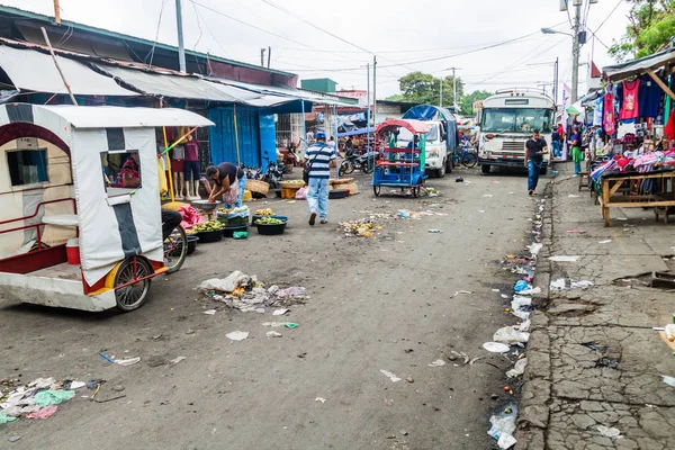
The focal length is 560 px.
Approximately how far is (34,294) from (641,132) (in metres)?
14.9

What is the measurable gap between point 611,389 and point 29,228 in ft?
20.7

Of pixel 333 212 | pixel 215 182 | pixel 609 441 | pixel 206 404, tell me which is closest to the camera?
pixel 609 441

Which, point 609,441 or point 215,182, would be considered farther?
point 215,182

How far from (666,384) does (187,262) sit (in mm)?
6291

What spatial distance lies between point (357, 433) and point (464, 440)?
2.27 feet

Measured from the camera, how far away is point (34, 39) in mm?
13461

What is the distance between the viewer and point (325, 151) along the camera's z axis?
11.2 m

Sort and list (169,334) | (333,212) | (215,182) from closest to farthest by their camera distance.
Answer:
(169,334)
(215,182)
(333,212)

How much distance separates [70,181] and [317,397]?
15.8 ft

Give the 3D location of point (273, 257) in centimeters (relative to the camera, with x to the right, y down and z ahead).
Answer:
(-98, 49, 858)

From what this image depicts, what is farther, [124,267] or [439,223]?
[439,223]

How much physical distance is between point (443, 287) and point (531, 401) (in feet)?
10.1

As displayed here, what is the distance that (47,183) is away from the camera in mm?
6832

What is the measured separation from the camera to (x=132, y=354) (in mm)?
4941

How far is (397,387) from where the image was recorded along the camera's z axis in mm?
4305

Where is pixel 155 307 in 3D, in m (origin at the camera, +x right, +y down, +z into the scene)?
(-2.03, 0.93, 6.24)

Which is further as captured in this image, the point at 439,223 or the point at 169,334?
the point at 439,223

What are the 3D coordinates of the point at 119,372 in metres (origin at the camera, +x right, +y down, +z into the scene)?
(-1.78, 1.21, 4.57)

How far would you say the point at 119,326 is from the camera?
5.64m

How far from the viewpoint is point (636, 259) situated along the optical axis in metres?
7.59

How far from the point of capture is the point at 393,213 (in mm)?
12938

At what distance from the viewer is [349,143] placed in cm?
2958
